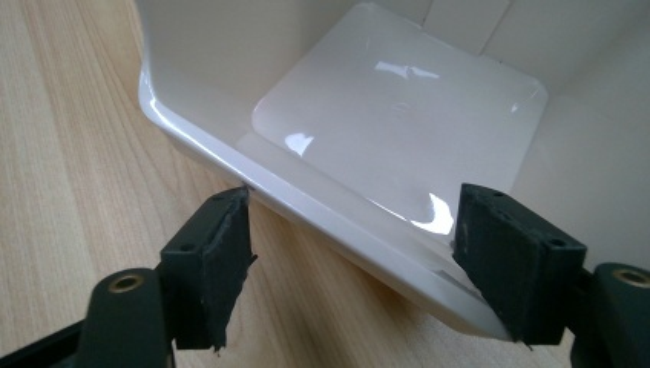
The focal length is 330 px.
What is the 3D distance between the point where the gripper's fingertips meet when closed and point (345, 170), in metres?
0.057

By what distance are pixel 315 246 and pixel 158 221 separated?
0.067 m

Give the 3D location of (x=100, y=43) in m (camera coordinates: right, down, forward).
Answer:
(-0.127, -0.079, 0.187)

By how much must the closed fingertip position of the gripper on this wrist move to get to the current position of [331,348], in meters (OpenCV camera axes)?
(-0.006, 0.055, 0.011)

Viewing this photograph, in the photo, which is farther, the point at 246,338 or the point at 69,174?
the point at 69,174

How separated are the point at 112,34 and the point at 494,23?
0.222 m

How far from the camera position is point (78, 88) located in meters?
0.171

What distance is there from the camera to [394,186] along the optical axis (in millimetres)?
166

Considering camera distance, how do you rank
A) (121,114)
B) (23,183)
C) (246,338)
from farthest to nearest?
(121,114)
(23,183)
(246,338)

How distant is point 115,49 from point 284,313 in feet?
0.560

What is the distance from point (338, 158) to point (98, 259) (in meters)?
0.113

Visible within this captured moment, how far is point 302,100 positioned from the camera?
0.185 metres

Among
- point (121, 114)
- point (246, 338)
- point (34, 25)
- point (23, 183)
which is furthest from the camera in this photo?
point (34, 25)

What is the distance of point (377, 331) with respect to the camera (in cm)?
12.7

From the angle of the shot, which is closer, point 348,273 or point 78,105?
point 348,273

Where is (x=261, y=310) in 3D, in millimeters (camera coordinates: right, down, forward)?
(-24, 48, 127)

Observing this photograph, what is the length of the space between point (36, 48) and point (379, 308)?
0.731 ft

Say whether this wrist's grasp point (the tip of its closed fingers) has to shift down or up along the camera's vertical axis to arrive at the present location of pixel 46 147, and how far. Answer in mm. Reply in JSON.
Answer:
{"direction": "up", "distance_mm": 23}

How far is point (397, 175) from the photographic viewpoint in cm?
16.8

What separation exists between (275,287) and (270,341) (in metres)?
0.019

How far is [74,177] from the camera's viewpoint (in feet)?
0.483

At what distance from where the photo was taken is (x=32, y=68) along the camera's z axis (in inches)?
6.85

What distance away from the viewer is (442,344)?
12.7 cm

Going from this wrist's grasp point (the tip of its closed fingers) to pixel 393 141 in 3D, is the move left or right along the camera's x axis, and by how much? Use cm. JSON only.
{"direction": "right", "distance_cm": 2.8}

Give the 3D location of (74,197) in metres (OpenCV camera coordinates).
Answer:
(-0.108, 0.006, 0.143)

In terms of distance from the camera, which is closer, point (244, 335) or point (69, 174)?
point (244, 335)

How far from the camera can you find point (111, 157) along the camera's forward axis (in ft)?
0.503
